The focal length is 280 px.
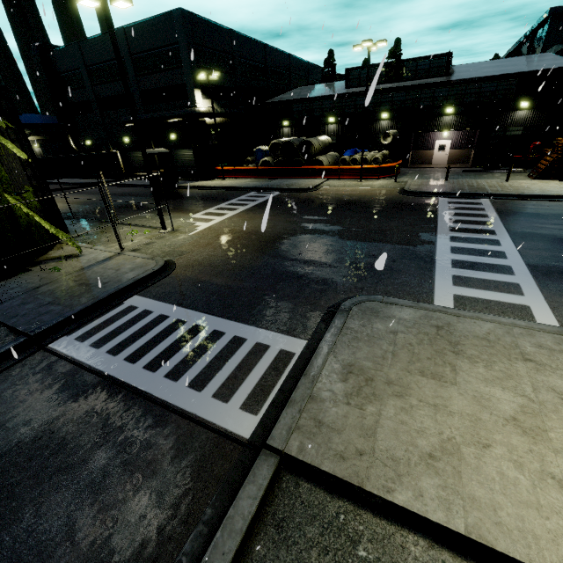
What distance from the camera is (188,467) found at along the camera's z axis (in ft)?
15.3

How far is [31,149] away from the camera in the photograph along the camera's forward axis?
1371cm

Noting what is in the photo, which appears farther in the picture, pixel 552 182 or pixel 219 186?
pixel 219 186

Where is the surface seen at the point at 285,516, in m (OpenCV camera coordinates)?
(0.06, 3.48, 4.16)

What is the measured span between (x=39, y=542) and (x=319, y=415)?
4.39 metres

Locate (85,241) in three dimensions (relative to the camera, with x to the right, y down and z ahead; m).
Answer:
(-10.70, -2.19, 15.39)

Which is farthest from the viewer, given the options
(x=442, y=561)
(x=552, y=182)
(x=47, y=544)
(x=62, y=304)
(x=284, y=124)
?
(x=284, y=124)

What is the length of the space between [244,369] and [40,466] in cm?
386

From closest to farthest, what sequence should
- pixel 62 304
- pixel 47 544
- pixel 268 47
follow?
pixel 47 544, pixel 62 304, pixel 268 47

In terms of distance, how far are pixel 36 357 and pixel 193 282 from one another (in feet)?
15.9

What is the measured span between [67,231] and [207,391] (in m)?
15.0

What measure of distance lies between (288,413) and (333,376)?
1.26 metres

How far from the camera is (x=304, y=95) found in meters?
34.8

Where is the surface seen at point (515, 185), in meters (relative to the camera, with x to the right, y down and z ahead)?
(16.72, -6.90, 20.16)

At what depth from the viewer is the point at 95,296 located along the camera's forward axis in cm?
948

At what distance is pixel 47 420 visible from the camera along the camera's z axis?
564 centimetres

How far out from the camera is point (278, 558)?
12.3ft

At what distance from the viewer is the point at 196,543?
12.3 feet

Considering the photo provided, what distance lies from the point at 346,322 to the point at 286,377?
2281mm

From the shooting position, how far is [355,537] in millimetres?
3906

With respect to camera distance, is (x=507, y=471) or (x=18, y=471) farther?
(x=18, y=471)

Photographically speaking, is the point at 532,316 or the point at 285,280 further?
the point at 285,280

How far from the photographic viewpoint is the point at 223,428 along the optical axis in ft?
17.2
